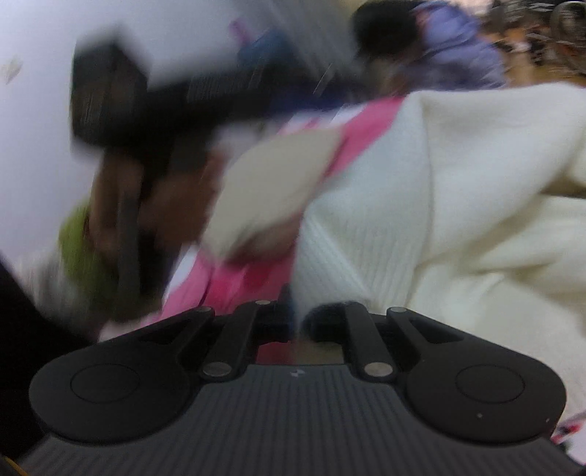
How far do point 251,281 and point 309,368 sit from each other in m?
0.334

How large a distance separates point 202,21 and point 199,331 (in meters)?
1.505

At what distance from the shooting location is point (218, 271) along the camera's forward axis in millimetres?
452

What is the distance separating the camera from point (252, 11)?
1127mm

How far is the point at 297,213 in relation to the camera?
0.400m

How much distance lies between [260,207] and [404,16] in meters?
0.754

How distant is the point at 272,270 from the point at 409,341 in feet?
1.038

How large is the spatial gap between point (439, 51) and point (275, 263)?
30.73 inches

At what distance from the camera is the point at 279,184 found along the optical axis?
1.568 feet

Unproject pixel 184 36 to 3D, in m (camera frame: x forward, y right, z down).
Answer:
(0.986, -0.523, -0.936)

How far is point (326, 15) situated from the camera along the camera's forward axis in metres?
1.110

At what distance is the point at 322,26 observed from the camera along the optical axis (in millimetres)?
1151

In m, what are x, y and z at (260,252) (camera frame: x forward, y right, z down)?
(0.400, -0.050, 0.030)

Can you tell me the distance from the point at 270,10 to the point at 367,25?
0.860m

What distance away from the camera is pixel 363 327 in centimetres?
8.2

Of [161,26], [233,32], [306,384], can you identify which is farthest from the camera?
[233,32]

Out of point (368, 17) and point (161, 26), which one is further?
point (161, 26)

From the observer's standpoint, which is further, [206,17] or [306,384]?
[206,17]

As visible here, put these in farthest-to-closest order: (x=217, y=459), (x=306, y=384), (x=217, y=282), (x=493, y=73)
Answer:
(x=493, y=73)
(x=217, y=282)
(x=306, y=384)
(x=217, y=459)

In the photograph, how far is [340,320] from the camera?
3.72 inches

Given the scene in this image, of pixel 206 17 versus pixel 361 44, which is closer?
pixel 361 44

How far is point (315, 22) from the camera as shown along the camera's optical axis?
113.7cm

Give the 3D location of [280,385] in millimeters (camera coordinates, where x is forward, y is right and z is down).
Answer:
(55, -3, 35)
